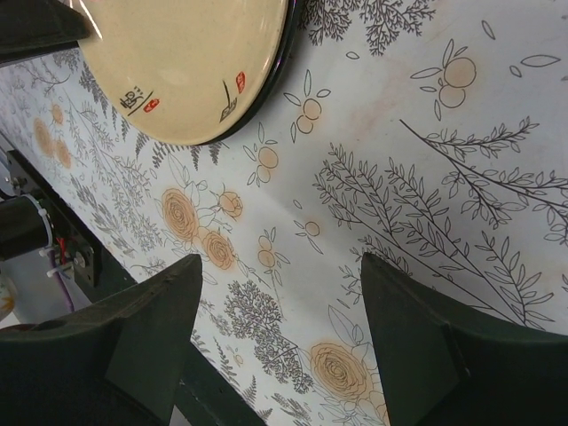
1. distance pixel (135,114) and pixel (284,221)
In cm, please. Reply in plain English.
I get 10.6 centimeters.
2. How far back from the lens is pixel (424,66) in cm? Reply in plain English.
Roughly 12.3 centimeters.
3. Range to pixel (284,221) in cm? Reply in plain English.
I'd say 18.8 centimeters.
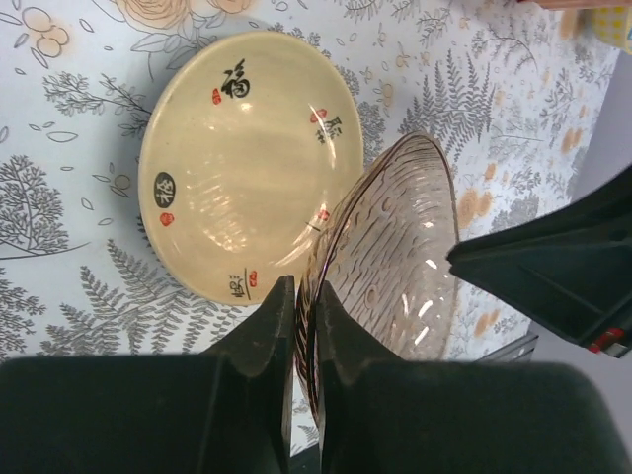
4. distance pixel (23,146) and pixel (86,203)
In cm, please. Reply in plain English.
I get 3.4 centimeters.
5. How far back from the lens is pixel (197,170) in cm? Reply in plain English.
Roughly 20.1 centimeters.
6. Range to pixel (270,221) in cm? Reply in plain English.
I'd say 24.4 centimeters.
